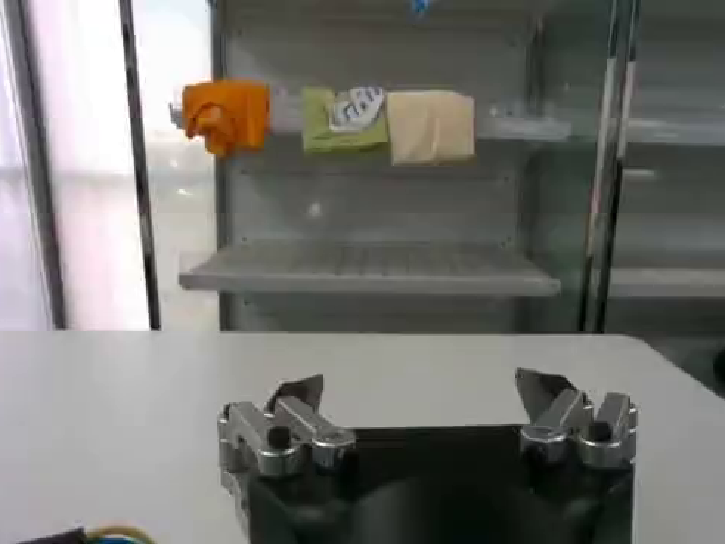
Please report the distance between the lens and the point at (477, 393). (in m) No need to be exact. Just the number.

0.5

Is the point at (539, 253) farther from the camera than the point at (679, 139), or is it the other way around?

point at (539, 253)

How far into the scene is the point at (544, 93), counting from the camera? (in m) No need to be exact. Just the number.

1.3

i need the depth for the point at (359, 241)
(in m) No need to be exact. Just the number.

1.5

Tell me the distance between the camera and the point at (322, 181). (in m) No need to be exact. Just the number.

1.5

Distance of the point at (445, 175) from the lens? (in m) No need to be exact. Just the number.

1.5

